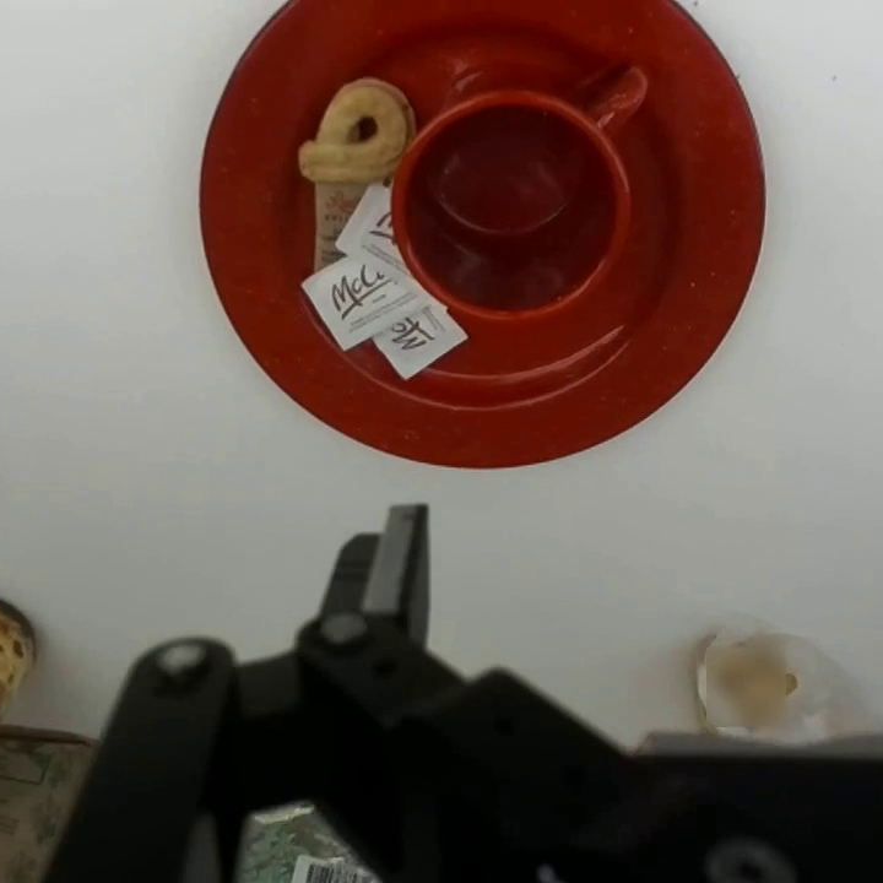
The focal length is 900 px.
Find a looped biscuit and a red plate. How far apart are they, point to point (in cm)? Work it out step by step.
Looped biscuit: at (347, 160), depth ≈ 40.1 cm
Red plate: at (710, 245), depth ≈ 42.3 cm
Offset across the image ≈ 17.0 cm
Depth offset = 42.3 - 40.1 = 2.2 cm
Distance = sqrt(offset across the image^2 + depth offset^2) = sqrt(17.0^2 + 2.2^2) = 17.1 cm
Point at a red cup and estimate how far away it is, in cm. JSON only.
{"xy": [514, 202], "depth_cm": 42.2}
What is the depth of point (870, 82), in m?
0.397
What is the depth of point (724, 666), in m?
0.591
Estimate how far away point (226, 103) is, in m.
0.394
